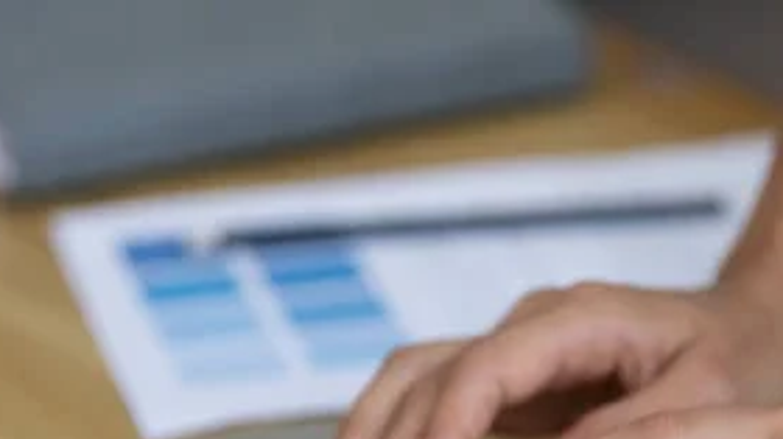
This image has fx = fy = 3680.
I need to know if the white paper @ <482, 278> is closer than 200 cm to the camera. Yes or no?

yes

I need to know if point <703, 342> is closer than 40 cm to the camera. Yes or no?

no

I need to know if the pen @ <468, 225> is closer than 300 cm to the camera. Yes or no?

yes

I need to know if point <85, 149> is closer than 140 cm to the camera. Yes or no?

yes

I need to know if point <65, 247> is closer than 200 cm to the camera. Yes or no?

yes

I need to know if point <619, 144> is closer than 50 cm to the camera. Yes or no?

no

